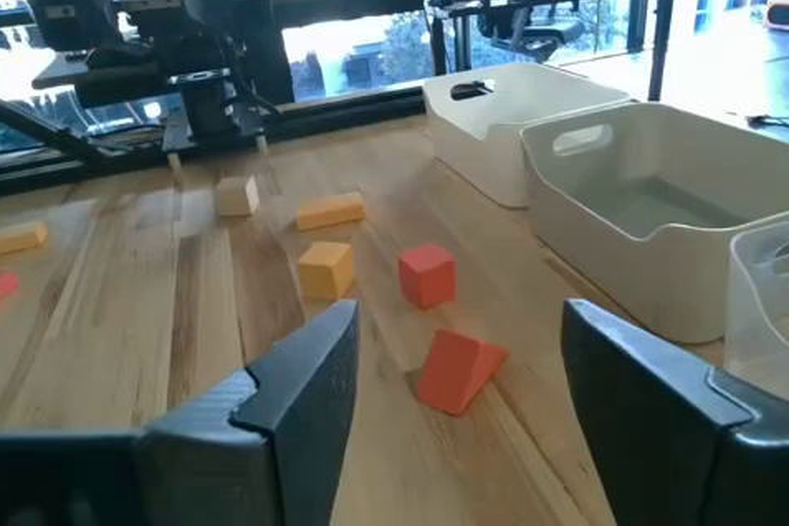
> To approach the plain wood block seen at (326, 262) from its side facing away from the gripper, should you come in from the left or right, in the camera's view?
left
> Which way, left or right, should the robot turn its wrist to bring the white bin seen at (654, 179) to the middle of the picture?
right
